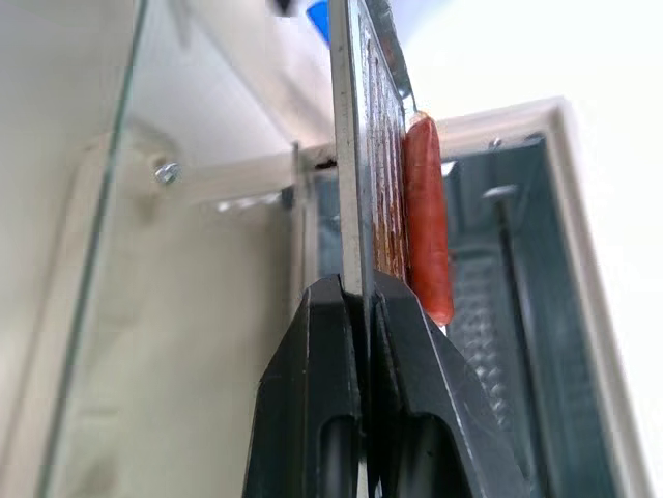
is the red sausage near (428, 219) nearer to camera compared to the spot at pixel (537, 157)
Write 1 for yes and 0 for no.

1

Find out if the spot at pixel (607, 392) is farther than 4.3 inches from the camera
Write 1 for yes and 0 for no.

1

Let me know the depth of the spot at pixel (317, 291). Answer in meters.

About 0.076 meters

